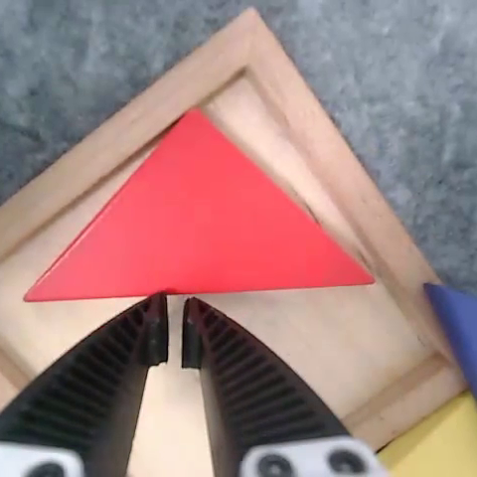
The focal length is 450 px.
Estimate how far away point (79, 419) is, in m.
0.08
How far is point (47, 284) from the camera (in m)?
0.13
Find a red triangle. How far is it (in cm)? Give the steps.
Location: (195, 224)
Edges: (189, 111), (198, 293)
Size in pixels = √((198 - 189)² + (293 - 111)²) = 182 px
Real size ≈ 5.0 cm
Depth = focal length · real size / size in pixels = 450 · 5.0 / 182 = 12.4 cm
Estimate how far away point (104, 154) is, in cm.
12.0
